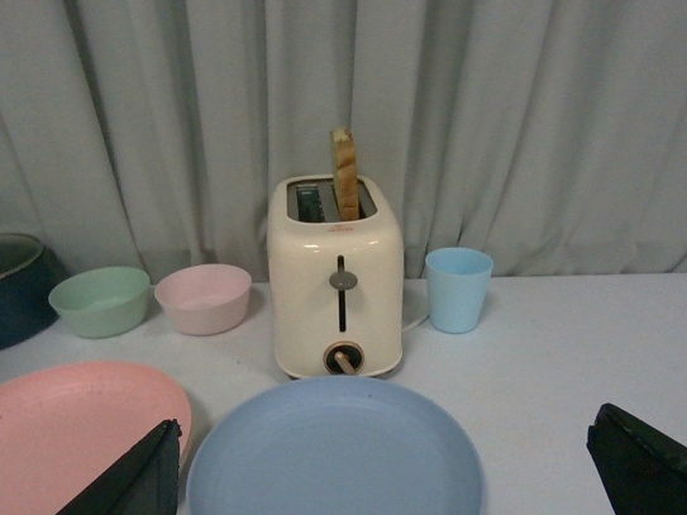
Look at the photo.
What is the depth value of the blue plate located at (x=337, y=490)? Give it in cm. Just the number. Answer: 40.1
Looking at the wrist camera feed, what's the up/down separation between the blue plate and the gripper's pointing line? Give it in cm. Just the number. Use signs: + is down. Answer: 25.6
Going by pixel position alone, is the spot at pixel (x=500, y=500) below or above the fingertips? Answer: below
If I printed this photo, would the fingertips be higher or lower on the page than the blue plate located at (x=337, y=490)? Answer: higher
